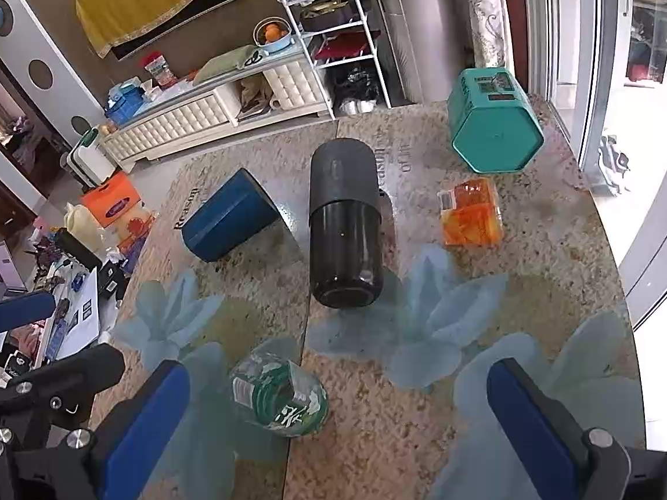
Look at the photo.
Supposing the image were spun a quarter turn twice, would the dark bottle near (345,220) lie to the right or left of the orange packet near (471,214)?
right

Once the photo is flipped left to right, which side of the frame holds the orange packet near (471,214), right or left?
left

